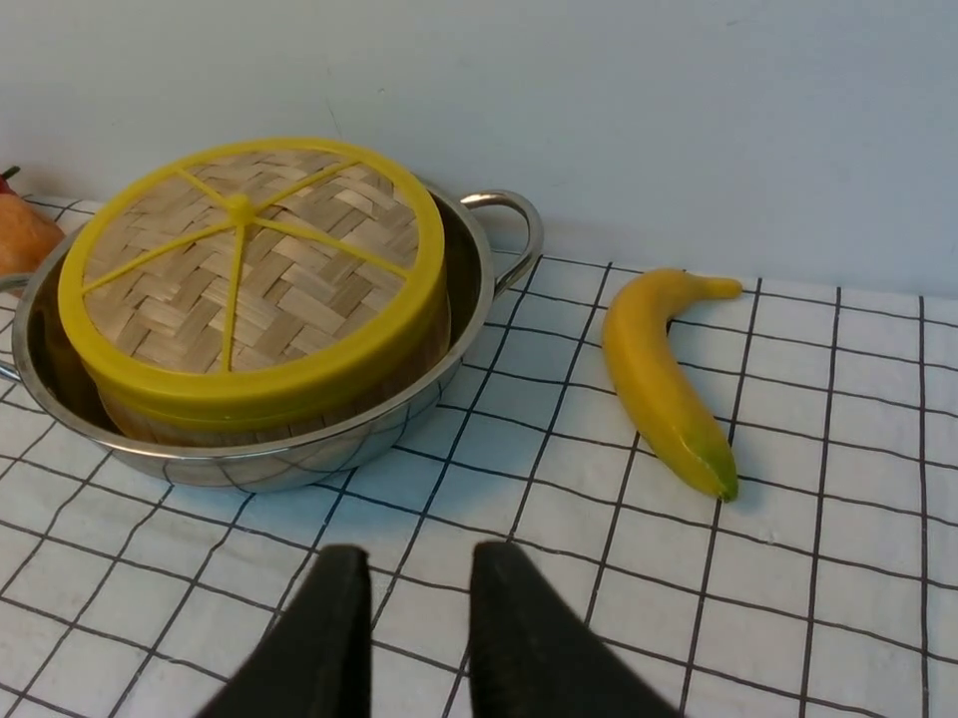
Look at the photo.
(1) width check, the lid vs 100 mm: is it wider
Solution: Yes
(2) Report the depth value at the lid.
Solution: I'd estimate 479 mm.
